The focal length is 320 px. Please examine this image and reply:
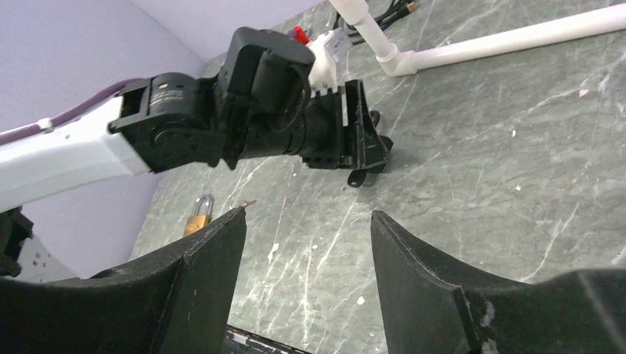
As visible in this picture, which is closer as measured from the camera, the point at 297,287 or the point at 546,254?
the point at 546,254

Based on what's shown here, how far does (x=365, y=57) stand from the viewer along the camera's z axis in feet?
1.87

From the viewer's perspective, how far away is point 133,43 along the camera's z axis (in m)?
0.88

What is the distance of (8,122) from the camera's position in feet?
2.19

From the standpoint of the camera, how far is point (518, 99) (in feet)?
1.22

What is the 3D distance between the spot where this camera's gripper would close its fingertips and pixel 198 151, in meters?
0.17

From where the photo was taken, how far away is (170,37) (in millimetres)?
966

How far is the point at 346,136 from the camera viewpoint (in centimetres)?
36.5

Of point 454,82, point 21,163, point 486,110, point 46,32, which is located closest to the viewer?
point 21,163

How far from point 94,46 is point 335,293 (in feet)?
2.80

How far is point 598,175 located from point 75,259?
0.96 metres

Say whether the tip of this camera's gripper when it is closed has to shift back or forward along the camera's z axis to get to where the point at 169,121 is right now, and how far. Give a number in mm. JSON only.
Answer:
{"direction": "forward", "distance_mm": 105}

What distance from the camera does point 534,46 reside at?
15.03 inches

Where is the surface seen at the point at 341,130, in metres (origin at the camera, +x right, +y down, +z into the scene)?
(0.025, -0.050, 0.356)

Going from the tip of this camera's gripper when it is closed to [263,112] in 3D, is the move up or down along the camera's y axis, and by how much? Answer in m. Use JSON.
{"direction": "up", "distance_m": 0.075}

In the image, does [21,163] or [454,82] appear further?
[454,82]

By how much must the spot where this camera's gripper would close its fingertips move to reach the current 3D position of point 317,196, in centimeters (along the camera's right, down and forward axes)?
(0.3, 1.4, 35.1)

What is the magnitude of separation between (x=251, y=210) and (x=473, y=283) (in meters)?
0.54

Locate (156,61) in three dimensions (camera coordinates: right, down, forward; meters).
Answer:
(-0.472, -0.332, 0.927)

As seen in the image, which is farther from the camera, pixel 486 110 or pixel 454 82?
pixel 454 82

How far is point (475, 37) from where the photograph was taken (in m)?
0.44

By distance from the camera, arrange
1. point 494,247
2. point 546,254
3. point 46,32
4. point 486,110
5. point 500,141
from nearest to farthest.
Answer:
1. point 546,254
2. point 494,247
3. point 500,141
4. point 486,110
5. point 46,32

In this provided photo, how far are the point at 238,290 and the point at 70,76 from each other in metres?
0.67

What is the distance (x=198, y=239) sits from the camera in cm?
10.3

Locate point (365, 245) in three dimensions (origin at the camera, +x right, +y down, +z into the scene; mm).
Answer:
(61, 90, 415)

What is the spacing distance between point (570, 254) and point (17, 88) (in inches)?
39.19

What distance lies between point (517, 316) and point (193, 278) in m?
0.08
